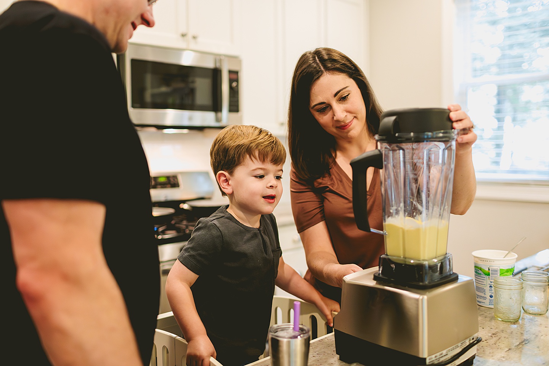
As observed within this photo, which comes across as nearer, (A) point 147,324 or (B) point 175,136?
(A) point 147,324

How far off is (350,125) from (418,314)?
76 centimetres

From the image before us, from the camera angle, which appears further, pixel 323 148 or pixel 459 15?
pixel 459 15

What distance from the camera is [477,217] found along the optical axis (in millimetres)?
3127

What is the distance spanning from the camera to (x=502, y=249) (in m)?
3.01

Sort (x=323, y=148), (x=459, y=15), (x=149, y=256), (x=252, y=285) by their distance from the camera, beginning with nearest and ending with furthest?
(x=149, y=256) < (x=252, y=285) < (x=323, y=148) < (x=459, y=15)

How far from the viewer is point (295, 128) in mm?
1498

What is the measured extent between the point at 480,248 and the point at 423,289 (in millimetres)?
2683

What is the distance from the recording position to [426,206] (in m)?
0.87

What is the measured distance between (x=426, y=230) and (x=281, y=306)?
26.6 inches

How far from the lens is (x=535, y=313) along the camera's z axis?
1.09 meters

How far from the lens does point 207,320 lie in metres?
1.12

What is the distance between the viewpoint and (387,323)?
0.78m

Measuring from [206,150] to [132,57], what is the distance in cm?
93

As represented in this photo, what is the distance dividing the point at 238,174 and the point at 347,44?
2767mm

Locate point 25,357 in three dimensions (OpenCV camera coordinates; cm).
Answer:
(-33, 23, 56)

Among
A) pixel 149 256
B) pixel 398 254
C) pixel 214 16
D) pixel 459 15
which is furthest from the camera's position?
pixel 459 15

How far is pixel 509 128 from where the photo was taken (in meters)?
3.07

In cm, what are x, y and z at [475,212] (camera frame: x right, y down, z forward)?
(150, 22, 315)

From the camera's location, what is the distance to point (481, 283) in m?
1.18

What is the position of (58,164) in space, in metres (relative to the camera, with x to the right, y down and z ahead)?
(-0.24, -0.02, 0.46)

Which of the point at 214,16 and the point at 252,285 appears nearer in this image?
the point at 252,285

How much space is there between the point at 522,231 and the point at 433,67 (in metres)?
1.39
